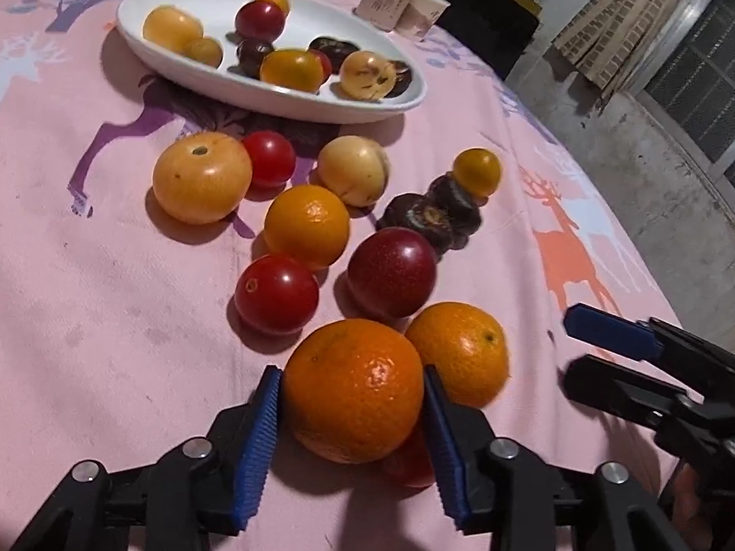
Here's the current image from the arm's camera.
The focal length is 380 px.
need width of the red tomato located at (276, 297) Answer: 2.8 cm.
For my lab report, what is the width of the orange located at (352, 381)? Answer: 4.0 cm.
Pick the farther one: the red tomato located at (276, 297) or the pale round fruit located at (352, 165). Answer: The pale round fruit.
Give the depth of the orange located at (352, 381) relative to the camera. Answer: 9.7 cm.
